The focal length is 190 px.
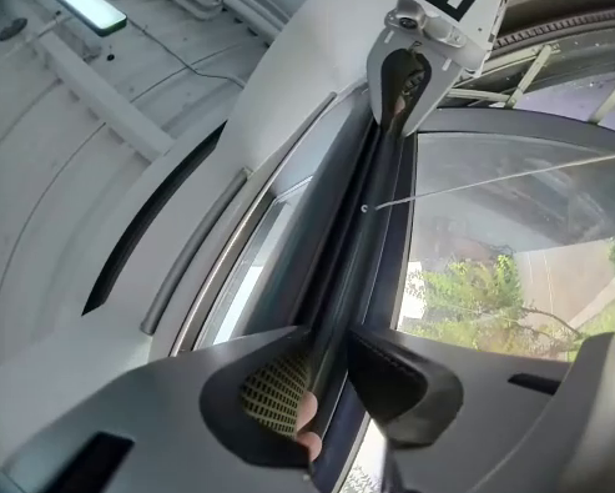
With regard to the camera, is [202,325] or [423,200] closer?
[423,200]

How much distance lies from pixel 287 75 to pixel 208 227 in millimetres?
571

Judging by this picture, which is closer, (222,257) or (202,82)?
(222,257)

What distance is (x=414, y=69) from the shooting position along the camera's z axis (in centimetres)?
13.9

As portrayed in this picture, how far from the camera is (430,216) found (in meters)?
0.210

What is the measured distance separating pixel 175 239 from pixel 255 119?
50.8 centimetres

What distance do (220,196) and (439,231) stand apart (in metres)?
0.777

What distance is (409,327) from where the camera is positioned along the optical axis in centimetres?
16.2

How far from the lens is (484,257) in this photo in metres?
0.155

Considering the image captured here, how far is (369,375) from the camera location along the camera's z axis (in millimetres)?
81

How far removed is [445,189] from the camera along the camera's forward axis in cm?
21.9

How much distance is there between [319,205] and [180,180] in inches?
37.52

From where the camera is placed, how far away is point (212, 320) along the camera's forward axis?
0.677m

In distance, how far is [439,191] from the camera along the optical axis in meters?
0.222

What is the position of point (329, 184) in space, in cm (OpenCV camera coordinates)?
(1.8, -5.3, 15.3)

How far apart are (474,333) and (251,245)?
0.763m

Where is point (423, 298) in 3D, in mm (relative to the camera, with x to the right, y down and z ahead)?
(118, 56, 169)

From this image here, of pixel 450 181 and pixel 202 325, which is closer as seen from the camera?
pixel 450 181

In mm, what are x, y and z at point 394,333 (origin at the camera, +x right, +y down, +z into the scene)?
(41, 43, 81)

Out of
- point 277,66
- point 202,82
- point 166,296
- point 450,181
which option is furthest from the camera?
point 202,82

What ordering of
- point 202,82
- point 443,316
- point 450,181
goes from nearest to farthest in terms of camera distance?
point 443,316
point 450,181
point 202,82

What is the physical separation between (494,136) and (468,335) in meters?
0.382

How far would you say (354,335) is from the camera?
0.093 meters
